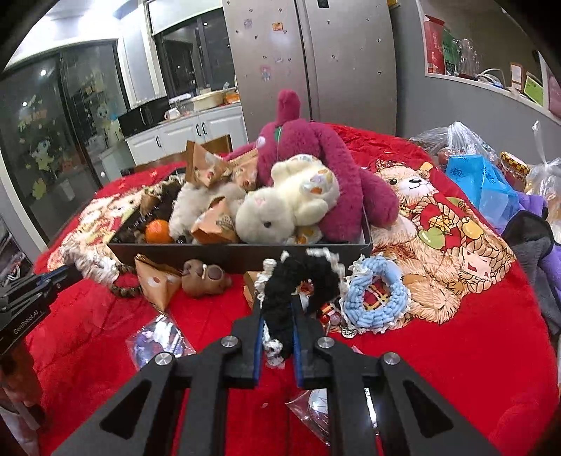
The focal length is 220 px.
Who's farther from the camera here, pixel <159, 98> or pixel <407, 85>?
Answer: pixel <159, 98>
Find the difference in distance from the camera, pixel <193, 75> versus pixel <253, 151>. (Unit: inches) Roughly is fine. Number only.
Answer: 52
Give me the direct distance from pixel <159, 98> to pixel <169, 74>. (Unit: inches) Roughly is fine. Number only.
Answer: 15
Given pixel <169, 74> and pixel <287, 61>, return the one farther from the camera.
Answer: pixel <169, 74>
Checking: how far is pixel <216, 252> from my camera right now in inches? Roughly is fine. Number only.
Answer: 8
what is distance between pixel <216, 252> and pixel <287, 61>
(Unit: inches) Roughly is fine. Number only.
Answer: 46
